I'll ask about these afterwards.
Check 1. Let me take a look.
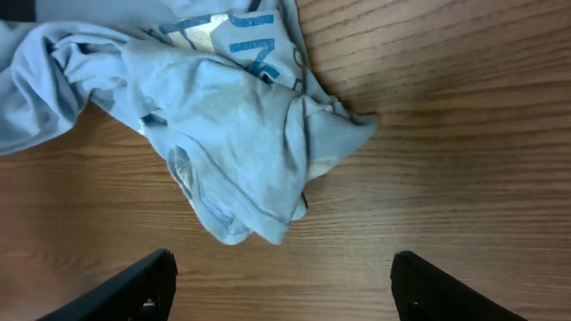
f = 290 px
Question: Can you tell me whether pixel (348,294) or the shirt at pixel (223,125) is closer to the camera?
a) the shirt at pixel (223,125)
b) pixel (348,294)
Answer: a

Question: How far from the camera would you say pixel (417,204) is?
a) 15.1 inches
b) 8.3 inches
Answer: b

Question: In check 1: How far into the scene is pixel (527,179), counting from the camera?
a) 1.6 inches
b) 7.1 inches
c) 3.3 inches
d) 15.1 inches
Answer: b

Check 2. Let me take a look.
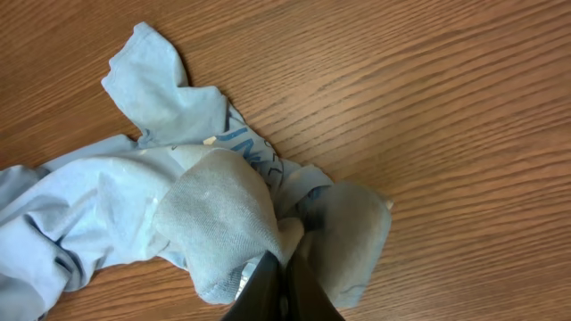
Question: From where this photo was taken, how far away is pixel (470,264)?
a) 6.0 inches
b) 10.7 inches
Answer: b

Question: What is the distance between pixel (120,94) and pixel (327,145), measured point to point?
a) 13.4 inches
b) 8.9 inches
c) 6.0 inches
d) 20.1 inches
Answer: b

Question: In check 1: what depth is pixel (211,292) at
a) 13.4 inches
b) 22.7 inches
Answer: a

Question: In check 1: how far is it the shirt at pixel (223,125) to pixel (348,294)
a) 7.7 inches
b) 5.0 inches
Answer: a

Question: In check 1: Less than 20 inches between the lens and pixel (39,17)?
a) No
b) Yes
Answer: b

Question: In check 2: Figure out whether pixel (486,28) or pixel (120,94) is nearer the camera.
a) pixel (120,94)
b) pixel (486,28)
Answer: b

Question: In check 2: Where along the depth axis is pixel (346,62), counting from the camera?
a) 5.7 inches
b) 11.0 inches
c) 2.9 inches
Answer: b

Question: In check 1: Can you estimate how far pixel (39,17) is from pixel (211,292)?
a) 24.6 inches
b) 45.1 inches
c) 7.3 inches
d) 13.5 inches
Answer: d

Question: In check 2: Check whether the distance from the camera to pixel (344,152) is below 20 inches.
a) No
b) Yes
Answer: b

